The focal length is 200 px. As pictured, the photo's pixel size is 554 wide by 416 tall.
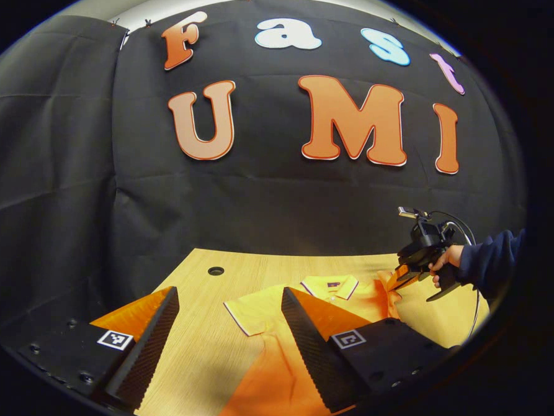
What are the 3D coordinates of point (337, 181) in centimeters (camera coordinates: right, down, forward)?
(19.2, -9.1, 60.1)

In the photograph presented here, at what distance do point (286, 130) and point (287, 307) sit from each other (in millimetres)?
542

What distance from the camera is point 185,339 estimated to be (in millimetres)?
274

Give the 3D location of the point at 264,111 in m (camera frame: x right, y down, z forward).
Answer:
(-0.022, -0.328, 0.533)

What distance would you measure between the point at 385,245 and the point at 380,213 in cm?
14.5

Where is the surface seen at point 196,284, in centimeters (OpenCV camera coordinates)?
(-21.0, 24.5, 47.9)

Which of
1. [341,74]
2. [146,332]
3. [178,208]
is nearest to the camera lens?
[146,332]

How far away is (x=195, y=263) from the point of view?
23.12 inches

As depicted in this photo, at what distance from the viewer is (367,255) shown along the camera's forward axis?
2.151ft

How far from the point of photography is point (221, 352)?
0.852 ft

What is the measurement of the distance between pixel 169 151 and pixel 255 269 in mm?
534

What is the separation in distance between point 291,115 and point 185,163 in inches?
15.38

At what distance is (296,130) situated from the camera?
551 millimetres

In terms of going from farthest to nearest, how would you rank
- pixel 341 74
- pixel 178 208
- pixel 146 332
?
pixel 178 208 > pixel 341 74 > pixel 146 332

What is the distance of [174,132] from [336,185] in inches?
22.49

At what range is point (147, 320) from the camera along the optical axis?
0.077 meters

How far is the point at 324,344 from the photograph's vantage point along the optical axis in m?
0.074

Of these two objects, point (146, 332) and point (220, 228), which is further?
point (220, 228)

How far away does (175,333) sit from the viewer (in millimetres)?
284

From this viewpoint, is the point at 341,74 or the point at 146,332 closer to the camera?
the point at 146,332

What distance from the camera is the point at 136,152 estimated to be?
1.815 ft

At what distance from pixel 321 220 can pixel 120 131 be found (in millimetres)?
822
